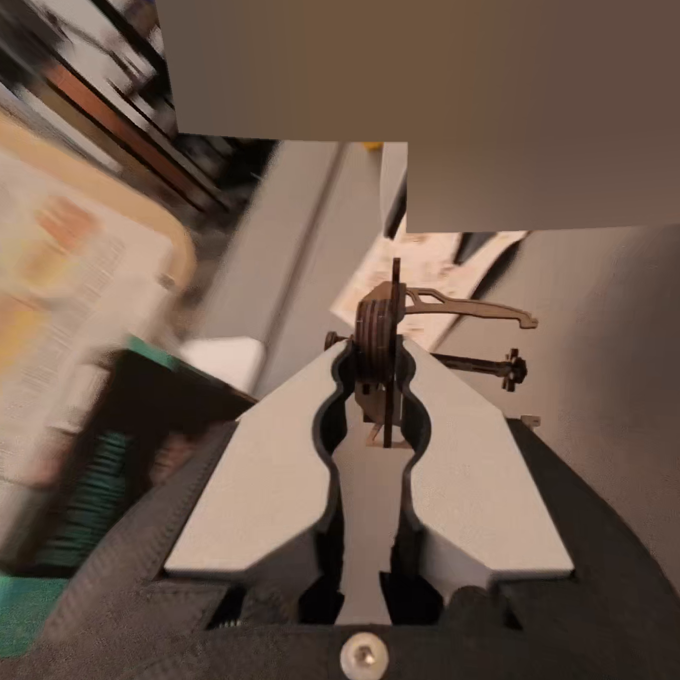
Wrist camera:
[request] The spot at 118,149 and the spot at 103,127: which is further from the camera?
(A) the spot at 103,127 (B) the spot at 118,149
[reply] (B)
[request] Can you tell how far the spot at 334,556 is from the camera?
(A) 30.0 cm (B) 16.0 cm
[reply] (A)
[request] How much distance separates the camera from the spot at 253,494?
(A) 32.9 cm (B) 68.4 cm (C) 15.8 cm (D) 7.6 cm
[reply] (D)
